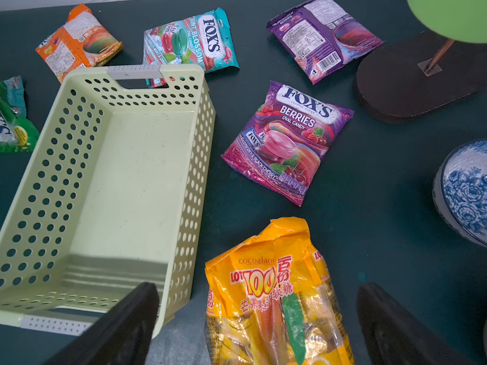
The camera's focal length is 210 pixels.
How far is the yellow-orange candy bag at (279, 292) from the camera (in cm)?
22.4
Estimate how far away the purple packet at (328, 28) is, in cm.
38.4
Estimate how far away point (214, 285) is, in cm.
22.3
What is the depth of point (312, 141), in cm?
30.3
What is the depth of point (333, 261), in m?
0.273
